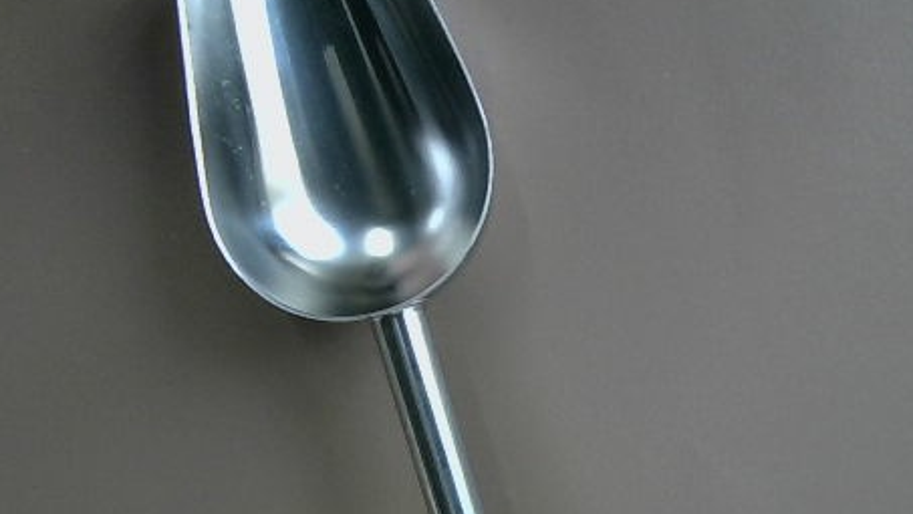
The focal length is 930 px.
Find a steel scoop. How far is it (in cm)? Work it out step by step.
Position in the image: (329, 113)
Opposite edges: (224, 259), (485, 219)
Span in the image = √((485 − 224)² + (259 − 219)²) = 264 px
True span ≈ 8.7 cm
Depth = focal length × true span / span in the image = 930 × 8.7 / 264 = 30.6 cm
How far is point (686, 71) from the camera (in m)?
0.326
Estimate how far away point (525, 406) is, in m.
0.360
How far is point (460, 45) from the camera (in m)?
0.328
